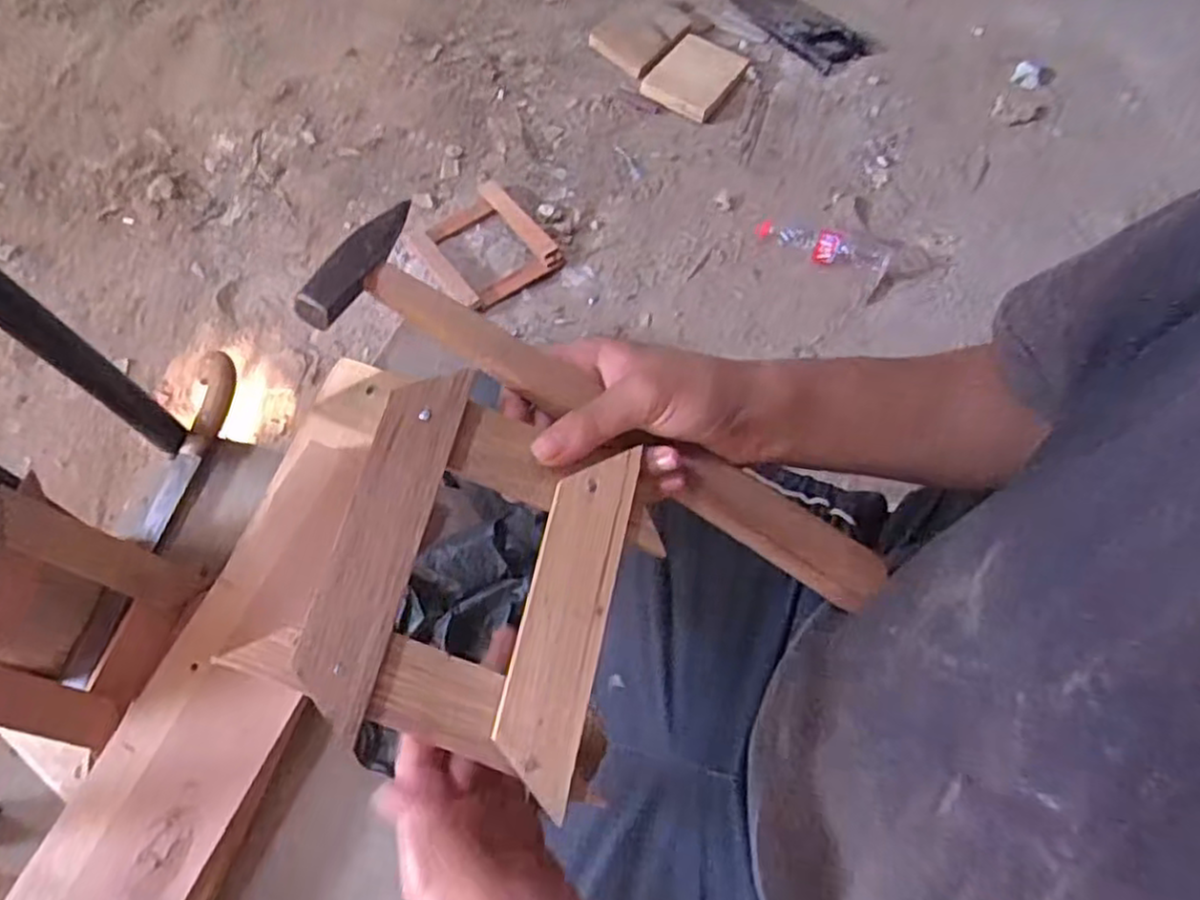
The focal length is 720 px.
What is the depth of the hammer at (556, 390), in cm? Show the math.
Edge pixels: (351, 231), (858, 609)
Actual size across the view ≈ 32.3 cm
Size in the image = √((858 − 351)² + (609 − 231)²) = 632 px
Distance = focal length × actual size / size in the image = 720 × 32.3 / 632 = 36.8 cm
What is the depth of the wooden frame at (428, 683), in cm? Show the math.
Edge pixels: (214, 657), (563, 820)
Actual size across the view ≈ 17.0 cm
Size in the image = √((563 − 214)² + (820 − 657)²) = 385 px
Distance = focal length × actual size / size in the image = 720 × 17.0 / 385 = 31.8 cm
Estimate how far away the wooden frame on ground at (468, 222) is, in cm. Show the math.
Edge pixels: (434, 283), (535, 218)
Actual size across the view ≈ 22.6 cm
Size in the image = √((535 − 434)² + (283 − 218)²) = 120 px
Distance = focal length × actual size / size in the image = 720 × 22.6 / 120 = 135.6 cm
